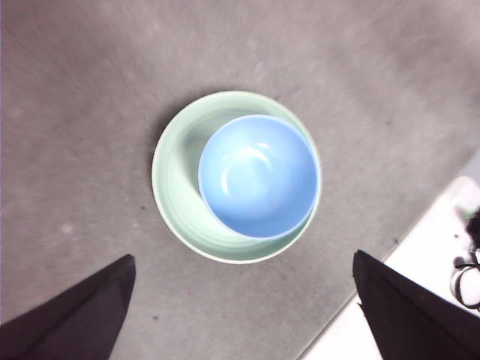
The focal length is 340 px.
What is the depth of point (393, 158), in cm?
47.3
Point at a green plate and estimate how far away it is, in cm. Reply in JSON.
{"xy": [184, 210], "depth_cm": 39.1}
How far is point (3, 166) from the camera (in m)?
0.363
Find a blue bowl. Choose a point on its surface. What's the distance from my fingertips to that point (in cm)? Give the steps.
Where the fingertips would meet: pixel (248, 262), depth ≈ 12.3 cm
Blue bowl: pixel (259, 172), depth ≈ 41.8 cm
Ahead = object depth − fingertip depth = 41.8 − 12.3 = 29.5 cm
Right of the fingertips ≈ 1.6 cm
Down from the fingertips ≈ -4.0 cm
Total distance = √(ahead² + right² + down²) = √(29.5² + 1.6² + (-4.0)²) = 29.8 cm
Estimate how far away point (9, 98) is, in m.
0.372
